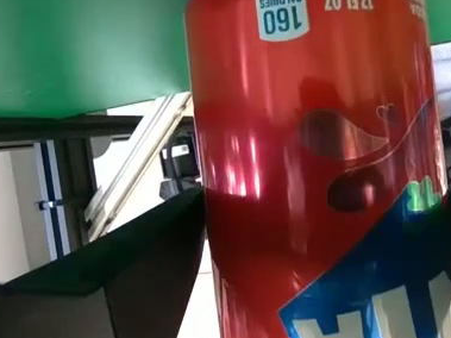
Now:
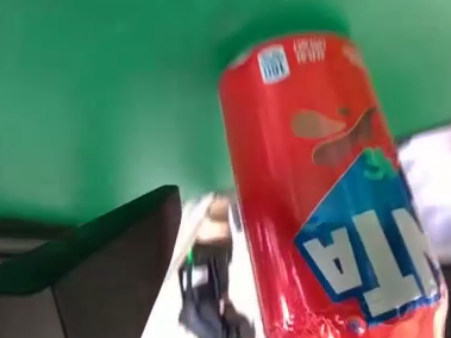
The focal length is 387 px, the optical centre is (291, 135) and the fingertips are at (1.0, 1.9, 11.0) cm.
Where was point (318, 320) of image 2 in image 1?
out of view
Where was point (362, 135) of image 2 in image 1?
[409, 156]
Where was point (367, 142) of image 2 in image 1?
[414, 169]
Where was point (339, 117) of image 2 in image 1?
[380, 124]
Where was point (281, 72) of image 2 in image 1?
[293, 24]
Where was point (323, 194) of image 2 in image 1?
[334, 259]
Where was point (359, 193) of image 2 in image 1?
[389, 257]
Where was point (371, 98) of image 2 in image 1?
[429, 78]
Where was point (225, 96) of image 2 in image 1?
[194, 41]
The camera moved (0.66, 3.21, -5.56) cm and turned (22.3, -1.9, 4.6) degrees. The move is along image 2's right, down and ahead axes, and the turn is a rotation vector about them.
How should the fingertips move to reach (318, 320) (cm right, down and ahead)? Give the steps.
In image 1: out of view, so can't triangulate
Estimated depth ≈ 11.6 cm
Right of the camera = (x - centre x) * depth / focal length = (318 - 291) * 11.6 / 387 = 0.8 cm
Down from the camera = (y - centre y) * depth / focal length = (320 - 135) * 11.6 / 387 = 5.5 cm
Offset = (right, down, depth) - fingertips = (0.8, 5.5, 11.6) - (1.0, 1.9, 11.0) = (-0.2, 3.6, 0.6) cm
If I closed now, would that point be between the fingertips? no
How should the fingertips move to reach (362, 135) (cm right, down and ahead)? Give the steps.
In image 1: (409, 156)
Lens distortion: small
With the camera's turn undone = (409, 156) rotated by (-22.3, 1.9, -4.6) degrees = (444, 308)
Disparity in y = 308 - 135 = 173 px
Pixels from centre = 308 - 135 = 173 px
Depth = (focal length * move down - pixels from centre * move ahead) / disparity = (387 * 3.21 - 173 * (-5.56)) / 173 = (1242.27 - (-961.88)) / 173 = 2204.15 / 173 = 12.7 cm
Right of the camera = (x - centre x) * depth / focal length = (362 - 291) * 12.7 / 387 = 2.3 cm
Down from the camera = (y - centre y) * depth / focal length = (135 - 135) * 12.7 / 387 = 0.0 cm
Offset = (right, down, depth) - fingertips = (2.3, 0.0, 12.7) - (1.0, 1.9, 11.0) = (1.3, -1.9, 1.7) cm
If I closed now, would that point be between the fingertips? no
